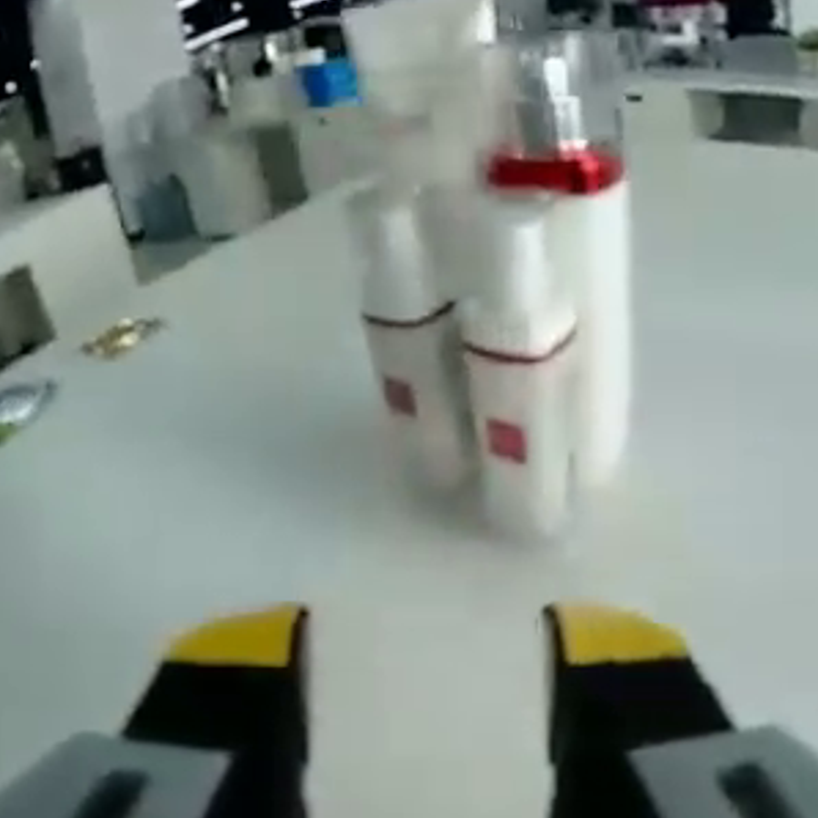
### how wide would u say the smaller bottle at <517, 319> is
2.9 cm

